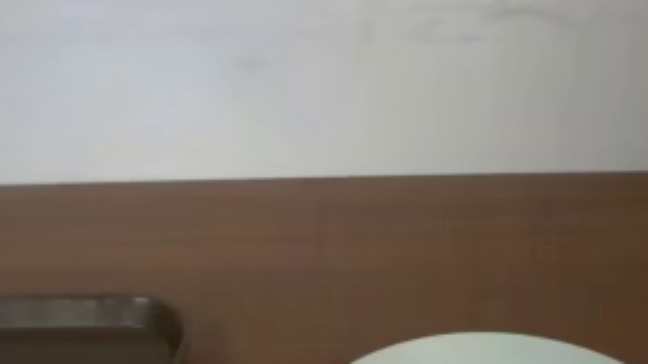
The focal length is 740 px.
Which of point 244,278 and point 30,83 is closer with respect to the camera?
point 244,278

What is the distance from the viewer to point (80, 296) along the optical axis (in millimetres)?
445

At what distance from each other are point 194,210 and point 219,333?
17.5cm

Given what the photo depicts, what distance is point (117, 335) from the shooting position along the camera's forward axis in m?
0.428

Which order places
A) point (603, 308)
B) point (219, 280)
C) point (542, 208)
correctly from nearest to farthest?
point (603, 308)
point (219, 280)
point (542, 208)

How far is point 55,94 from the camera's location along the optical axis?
62.1 cm

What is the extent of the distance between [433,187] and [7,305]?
0.333 metres

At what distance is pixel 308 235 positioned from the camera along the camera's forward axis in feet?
1.773

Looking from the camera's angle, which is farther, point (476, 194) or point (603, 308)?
point (476, 194)

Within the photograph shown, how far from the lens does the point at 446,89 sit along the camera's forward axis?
60.2cm

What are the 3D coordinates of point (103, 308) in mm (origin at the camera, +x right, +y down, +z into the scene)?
(-132, 76, 440)

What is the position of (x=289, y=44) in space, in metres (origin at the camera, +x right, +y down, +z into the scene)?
(-0.026, -0.107, 0.595)

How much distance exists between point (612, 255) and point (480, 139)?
0.164 m

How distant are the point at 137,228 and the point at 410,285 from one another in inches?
8.63

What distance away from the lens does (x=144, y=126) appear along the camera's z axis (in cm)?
62.8

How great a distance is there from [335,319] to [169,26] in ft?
0.940

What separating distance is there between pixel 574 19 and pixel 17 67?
1.454 feet

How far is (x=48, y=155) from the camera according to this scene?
642 millimetres

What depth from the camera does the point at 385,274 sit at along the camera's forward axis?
0.483 metres

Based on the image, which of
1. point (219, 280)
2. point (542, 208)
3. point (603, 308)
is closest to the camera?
point (603, 308)

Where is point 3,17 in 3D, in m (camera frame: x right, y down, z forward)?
(-0.251, -0.128, 0.598)

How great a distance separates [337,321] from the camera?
435 mm
